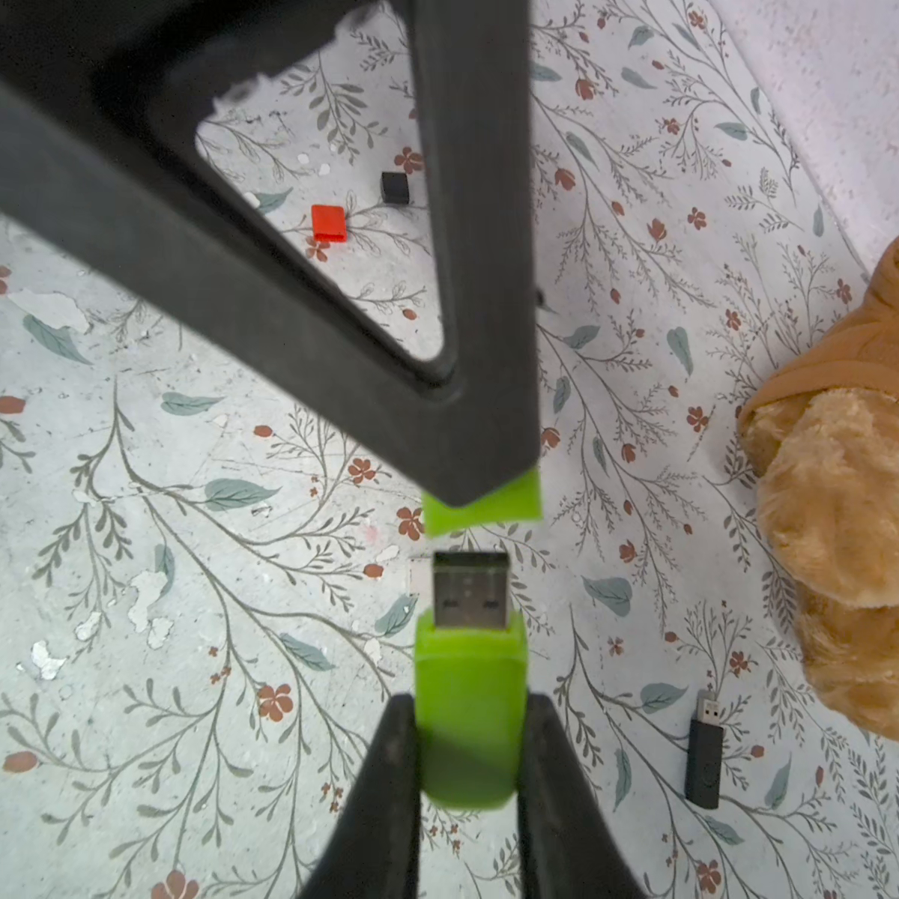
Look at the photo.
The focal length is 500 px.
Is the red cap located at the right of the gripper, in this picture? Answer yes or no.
No.
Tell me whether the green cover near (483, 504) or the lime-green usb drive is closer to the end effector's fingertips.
The lime-green usb drive.
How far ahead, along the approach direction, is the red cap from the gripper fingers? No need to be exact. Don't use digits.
Nine inches.
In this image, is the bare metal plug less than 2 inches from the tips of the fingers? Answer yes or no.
Yes.
